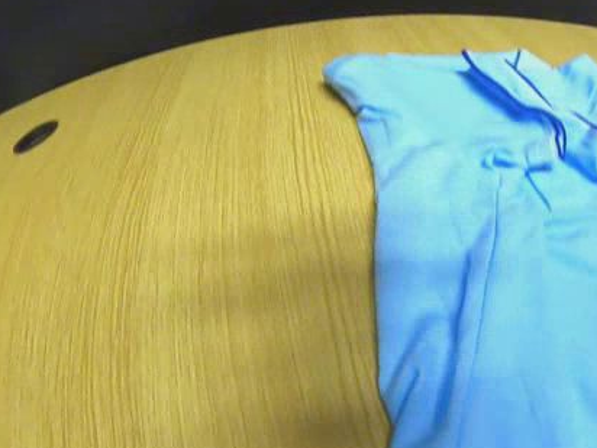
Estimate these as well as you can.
Tell me how far it is between point (x=407, y=10) and point (x=570, y=297). Answer in centimeters.
Around 49.6 cm.

Point (x=407, y=10) and point (x=570, y=297): which is further from the camera?
Point (x=407, y=10) is further.

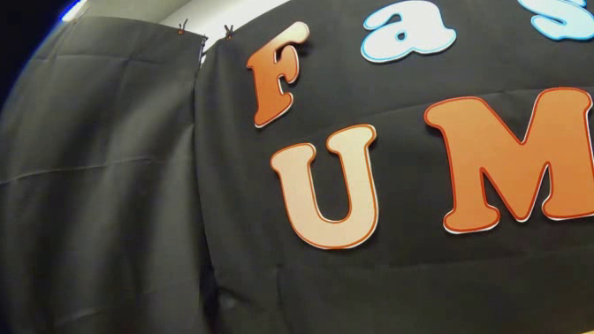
Tell me how far it is between point (x=469, y=111) and point (x=320, y=229). Answer in centimeters.
Around 48.9 cm.

Point (x=212, y=113) and point (x=587, y=239): which is further from the camera?
Point (x=212, y=113) is further.

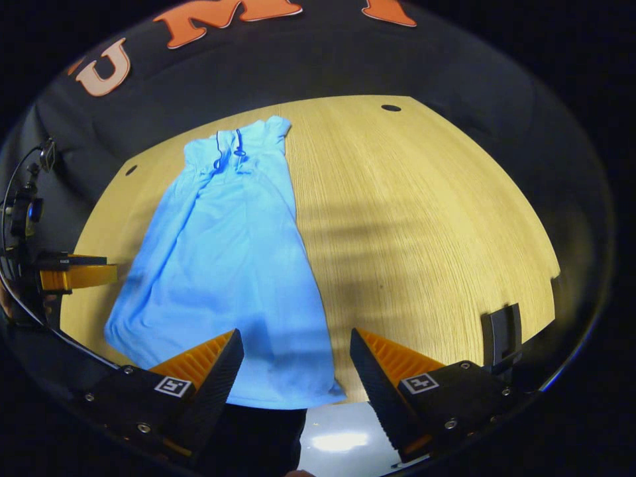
Tell me how far it is between point (x=288, y=116) and point (x=171, y=312). Answer in centimeters.
Around 50.6 cm.

Point (x=292, y=401) and point (x=144, y=122): which is further from the camera?
Point (x=144, y=122) is further.

